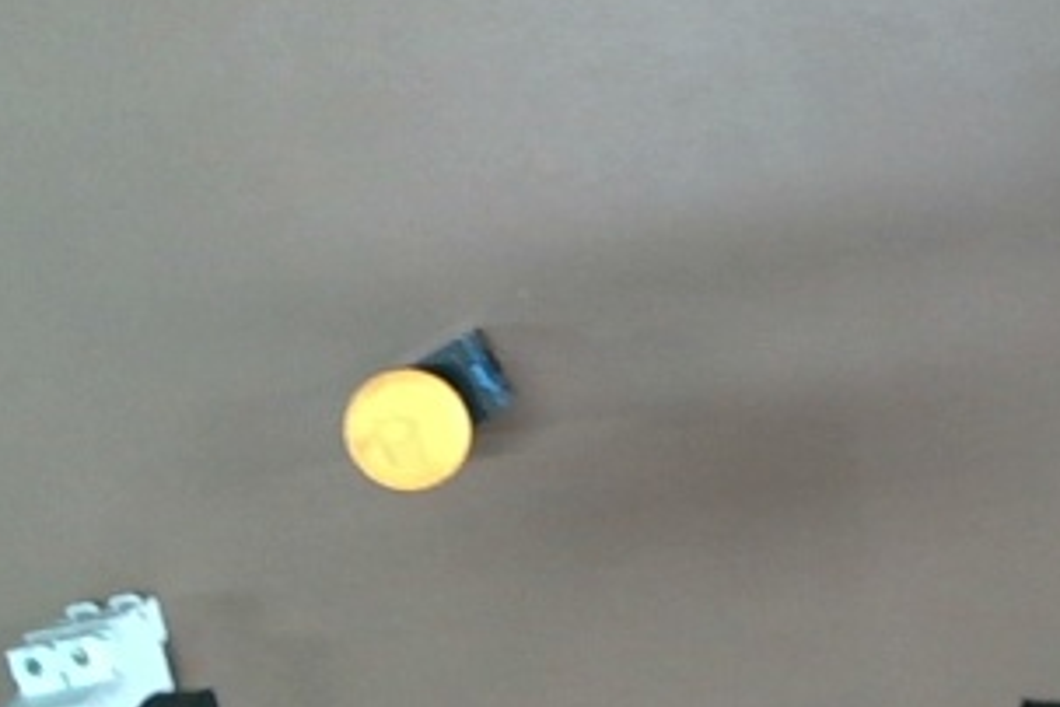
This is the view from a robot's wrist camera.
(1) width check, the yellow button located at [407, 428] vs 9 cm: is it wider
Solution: no
